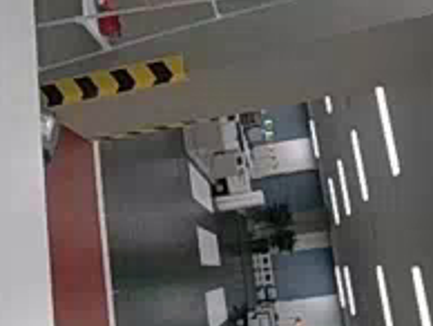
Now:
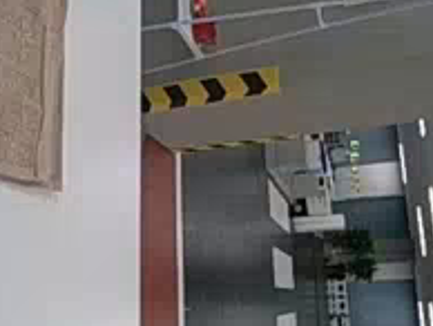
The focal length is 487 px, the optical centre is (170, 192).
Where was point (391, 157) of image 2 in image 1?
[303, 134]
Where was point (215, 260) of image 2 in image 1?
[140, 244]
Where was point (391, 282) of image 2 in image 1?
[311, 251]
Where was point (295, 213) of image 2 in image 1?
[217, 192]
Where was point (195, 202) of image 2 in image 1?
[116, 188]
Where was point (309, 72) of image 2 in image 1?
[210, 60]
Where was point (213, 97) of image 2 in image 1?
[123, 86]
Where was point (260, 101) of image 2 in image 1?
[168, 89]
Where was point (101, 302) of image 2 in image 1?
[14, 274]
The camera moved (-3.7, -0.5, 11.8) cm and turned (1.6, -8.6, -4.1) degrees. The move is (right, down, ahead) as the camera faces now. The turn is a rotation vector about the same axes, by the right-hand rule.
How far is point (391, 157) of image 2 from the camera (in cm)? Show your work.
Same point in image 1: (303, 134)
Lens distortion: small
With the camera's turn undone = (303, 134) rotated by (-1.6, 8.6, 4.1) degrees = (389, 158)
Parallax in x = 389 - 391 = -2 px, too small to triangulate
Depth by eye ≈ 1314.3 cm
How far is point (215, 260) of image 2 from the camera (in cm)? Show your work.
Same point in image 1: (140, 244)
Lens distortion: small
With the camera's turn undone = (140, 244) rotated by (-1.6, 8.6, 4.1) degrees = (209, 258)
Parallax in x = 209 - 215 = -6 px, too small to triangulate
Depth by eye ≈ 392.4 cm
